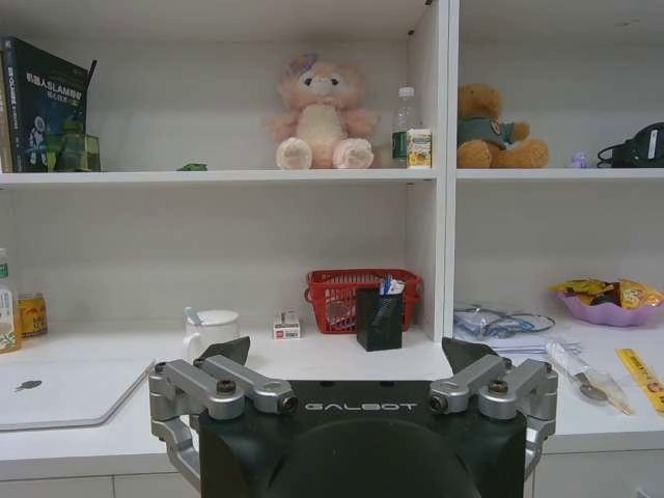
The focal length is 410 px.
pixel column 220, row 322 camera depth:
65 centimeters.
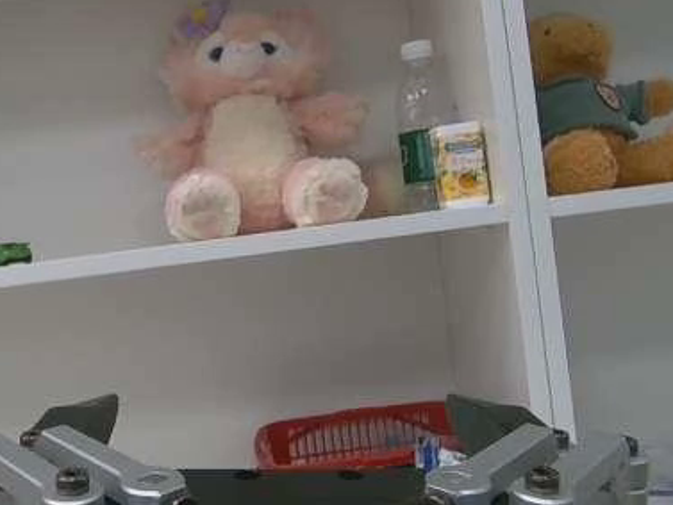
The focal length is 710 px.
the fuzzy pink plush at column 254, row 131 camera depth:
72 centimeters.
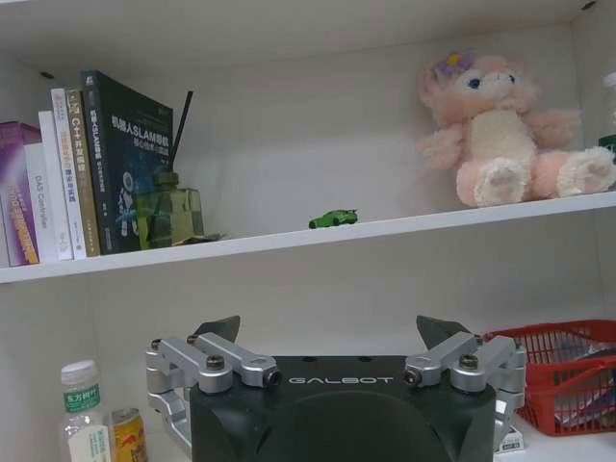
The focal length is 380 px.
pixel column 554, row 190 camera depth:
52 centimeters.
